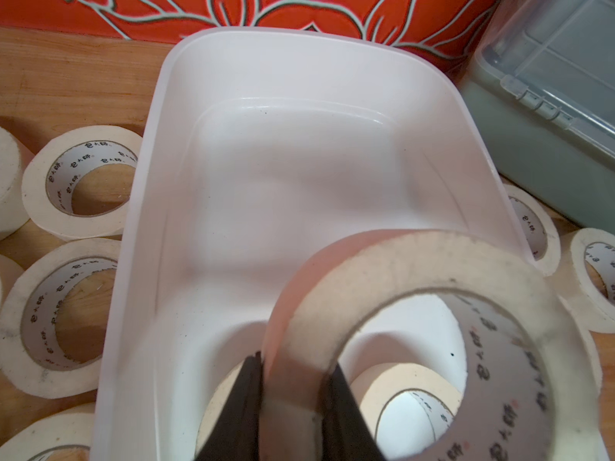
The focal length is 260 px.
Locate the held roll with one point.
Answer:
(394, 267)

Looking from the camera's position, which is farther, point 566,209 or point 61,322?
point 566,209

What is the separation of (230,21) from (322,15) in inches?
5.38

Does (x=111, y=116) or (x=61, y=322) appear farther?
(x=111, y=116)

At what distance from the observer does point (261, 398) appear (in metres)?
0.08

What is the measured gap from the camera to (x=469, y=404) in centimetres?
11.7

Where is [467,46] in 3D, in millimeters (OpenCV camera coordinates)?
(279, -302, 467)

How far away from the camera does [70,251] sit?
20.4 centimetres

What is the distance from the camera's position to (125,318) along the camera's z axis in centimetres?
15.3

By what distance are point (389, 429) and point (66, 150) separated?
39.4cm

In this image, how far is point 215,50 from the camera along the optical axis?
0.881ft

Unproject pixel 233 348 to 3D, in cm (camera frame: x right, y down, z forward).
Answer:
(-6.9, 10.2, 23.9)

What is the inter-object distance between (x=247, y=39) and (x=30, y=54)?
28.5 cm

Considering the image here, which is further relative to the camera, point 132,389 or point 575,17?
point 575,17

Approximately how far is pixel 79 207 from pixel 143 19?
0.886 ft

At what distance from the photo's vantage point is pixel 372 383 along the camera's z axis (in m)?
0.23

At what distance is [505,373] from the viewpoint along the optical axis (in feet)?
0.33

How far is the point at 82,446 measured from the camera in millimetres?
169
